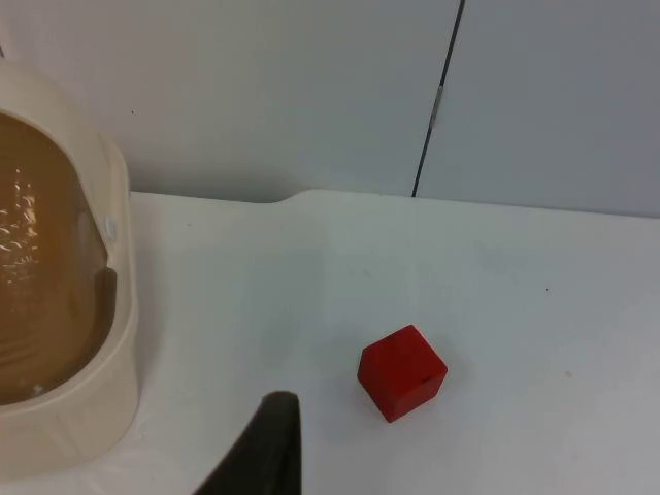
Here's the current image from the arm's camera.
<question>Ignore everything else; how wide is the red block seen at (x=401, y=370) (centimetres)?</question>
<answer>Probably around 7 centimetres.</answer>
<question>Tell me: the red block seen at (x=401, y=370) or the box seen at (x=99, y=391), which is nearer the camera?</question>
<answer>Going with the box.</answer>
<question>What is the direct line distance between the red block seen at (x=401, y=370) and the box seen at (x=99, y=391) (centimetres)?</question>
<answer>Just about 22 centimetres.</answer>
